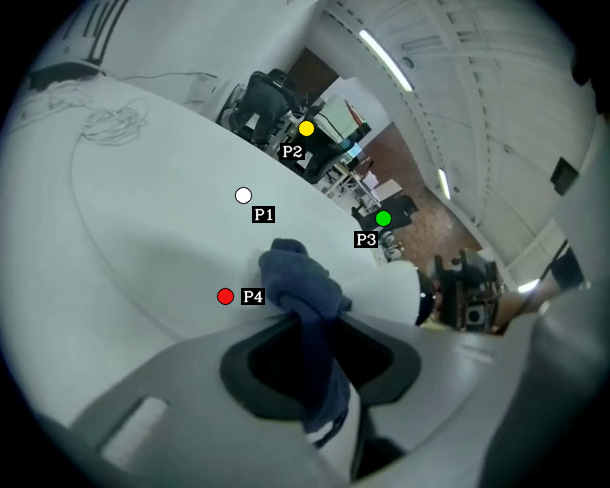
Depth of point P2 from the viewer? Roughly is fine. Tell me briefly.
1.1 metres.
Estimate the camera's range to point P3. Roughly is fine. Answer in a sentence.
I'd say 1.7 metres.
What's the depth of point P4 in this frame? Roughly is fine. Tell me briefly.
Roughly 0.1 metres from the viewpoint.
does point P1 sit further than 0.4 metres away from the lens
no
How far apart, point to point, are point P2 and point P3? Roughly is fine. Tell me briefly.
About 1.3 metres, straight-line.
